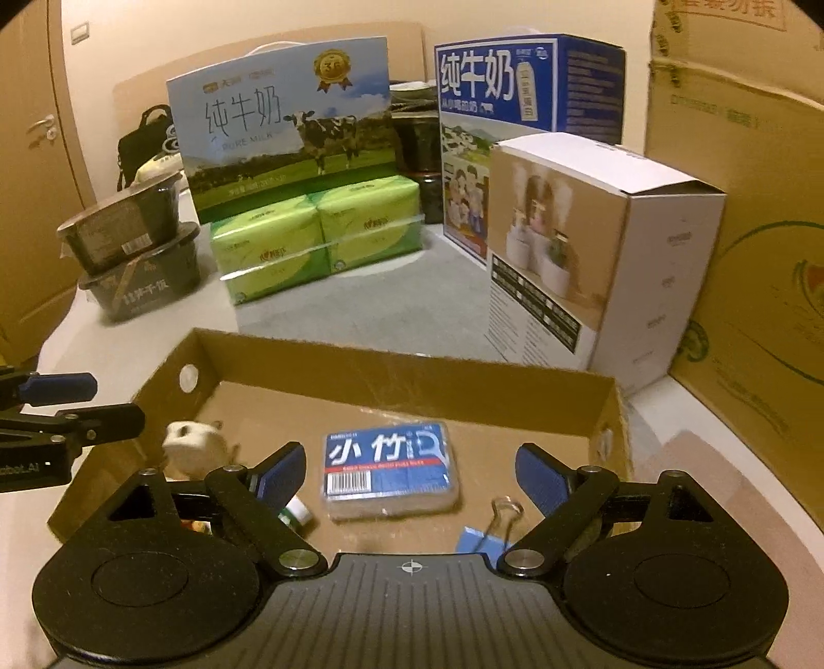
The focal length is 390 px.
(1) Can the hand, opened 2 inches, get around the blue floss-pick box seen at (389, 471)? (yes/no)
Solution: No.
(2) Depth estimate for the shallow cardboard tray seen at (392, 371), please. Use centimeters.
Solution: 26.2 centimeters or so.
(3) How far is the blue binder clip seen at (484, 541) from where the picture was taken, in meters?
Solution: The camera is 0.193 meters from the blue binder clip seen at (484, 541).
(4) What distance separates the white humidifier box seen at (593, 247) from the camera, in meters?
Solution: I'd say 0.191 meters.
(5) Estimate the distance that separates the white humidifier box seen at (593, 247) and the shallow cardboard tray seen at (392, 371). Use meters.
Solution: Roughly 0.151 meters.
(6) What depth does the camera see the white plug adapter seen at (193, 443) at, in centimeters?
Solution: About 21.8 centimeters.
